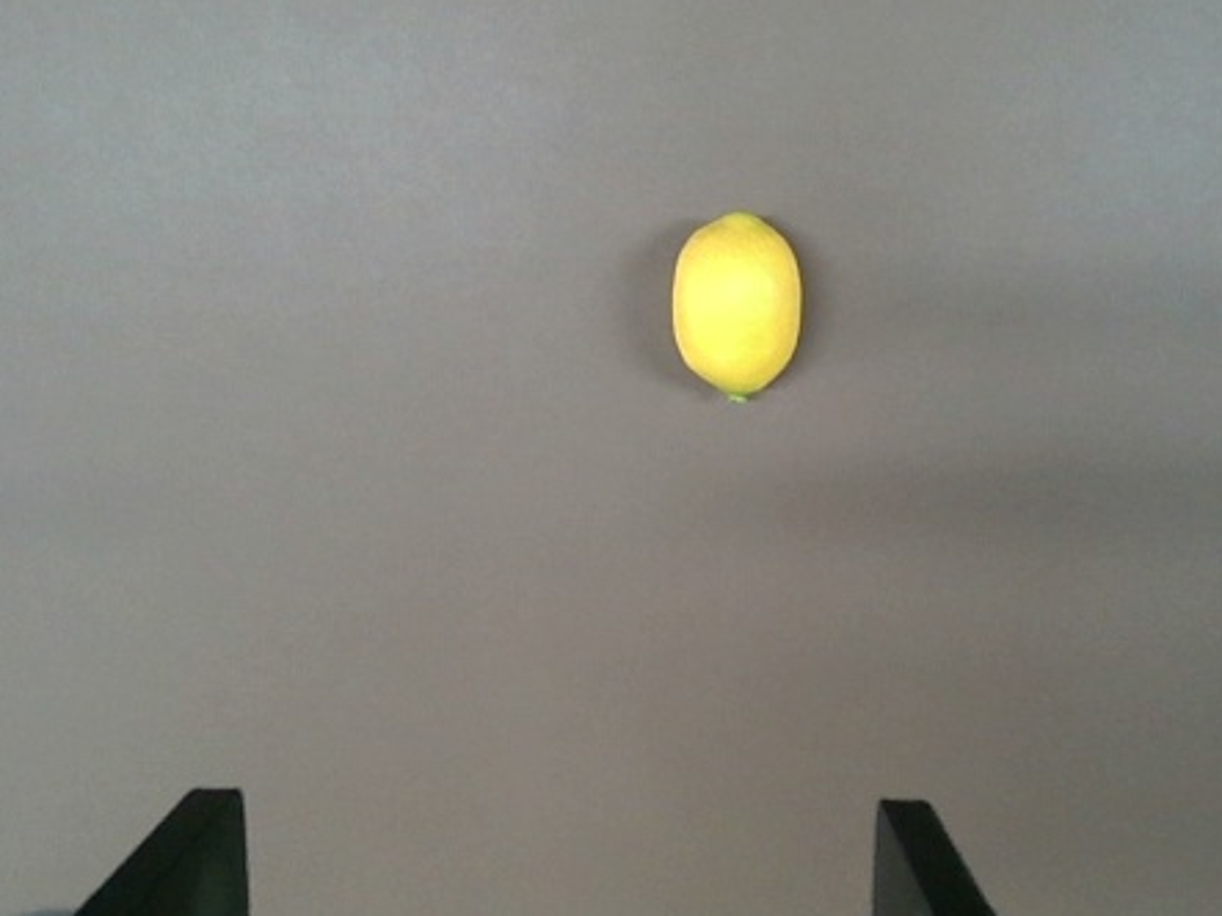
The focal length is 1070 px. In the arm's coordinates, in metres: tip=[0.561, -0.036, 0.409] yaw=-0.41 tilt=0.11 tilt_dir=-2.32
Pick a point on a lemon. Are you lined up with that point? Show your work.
Lemon: at (735, 304)
Spot straight below the gripper: (638, 416)
Offset right in the image ≈ 0.048 m
Offset up in the image ≈ 0.062 m
Image right, in the arm's axes = (cos(yaw), sin(yaw)) = (cos(-0.41), sin(-0.41)) = (0.917, -0.399)
Image up, in the arm's axes = (-sin(yaw), cos(yaw)) = (0.399, 0.917)
Move = offset right × image right + offset up × image up = 0.048 × (0.917, -0.399) + 0.062 × (0.399, 0.917) = (0.069, 0.038) m
New position = tip + move = (0.561, -0.036) + (0.069, 0.038) = (0.630, 0.002) m
Distance to move = √(0.069² + 0.038²) = 0.079 m
Lined up (within 0.02 m)? 0.079 ≥ 0.02, so no
